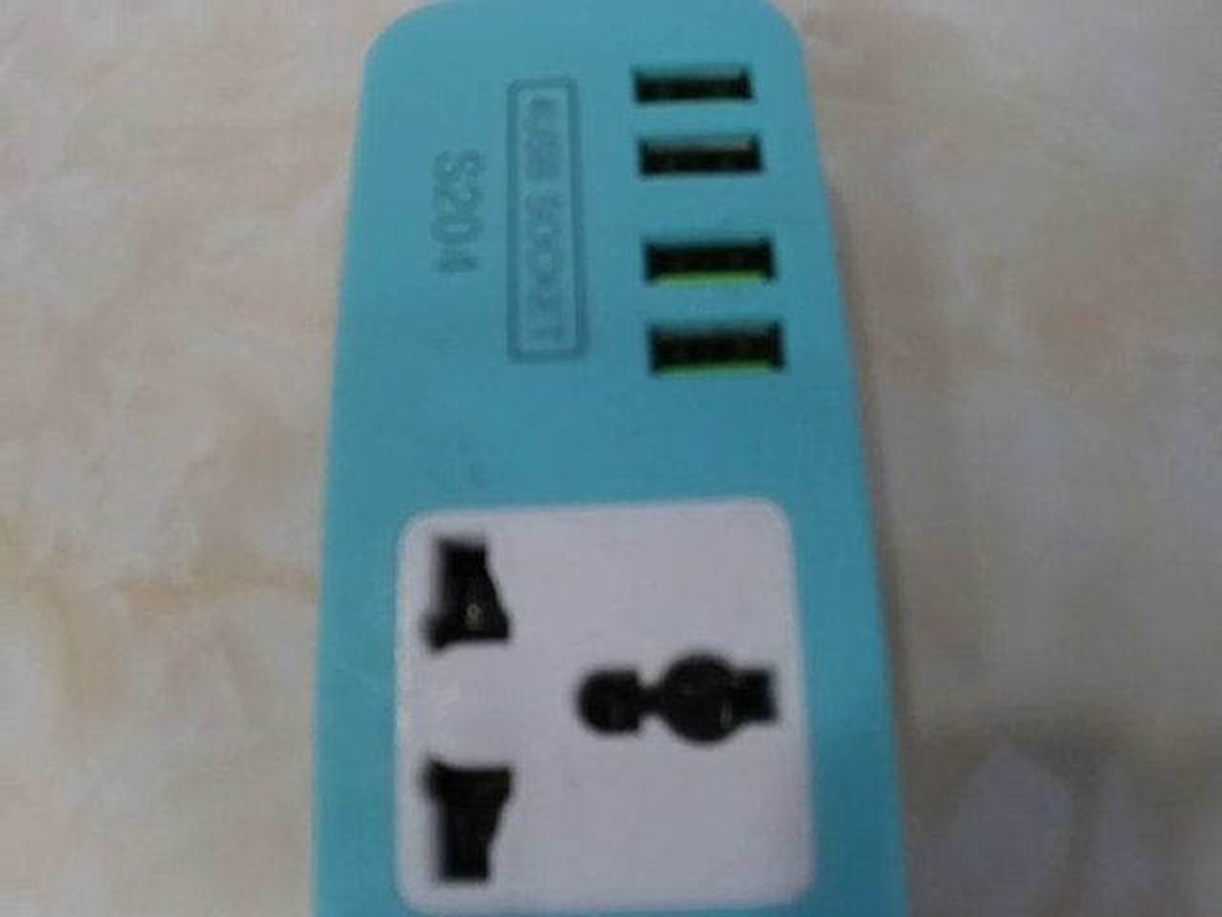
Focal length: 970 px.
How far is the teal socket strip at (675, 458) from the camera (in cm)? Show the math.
Physical size ≈ 4.8 cm
Edges: (331, 458), (863, 458)
Size in the image = 863 - 331 = 532 px
Depth = focal length · physical size / size in the image = 970 · 4.8 / 532 = 8.8 cm
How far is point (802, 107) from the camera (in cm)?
9.8
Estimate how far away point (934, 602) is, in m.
0.110
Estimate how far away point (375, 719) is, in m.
0.081
